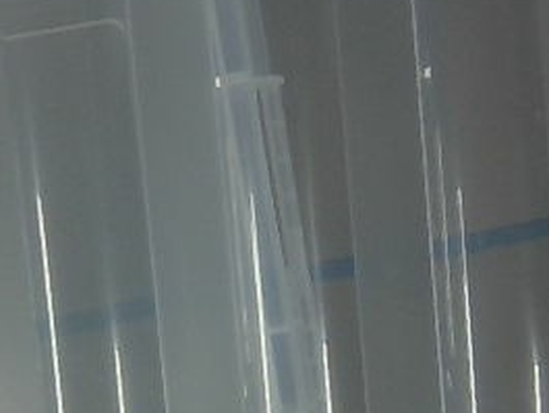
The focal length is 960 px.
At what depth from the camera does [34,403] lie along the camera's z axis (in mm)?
303

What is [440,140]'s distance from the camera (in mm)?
474

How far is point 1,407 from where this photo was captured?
0.300 m

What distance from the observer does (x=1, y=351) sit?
300 mm

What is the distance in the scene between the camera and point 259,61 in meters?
0.311

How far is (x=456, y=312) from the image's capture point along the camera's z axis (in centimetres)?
47.2
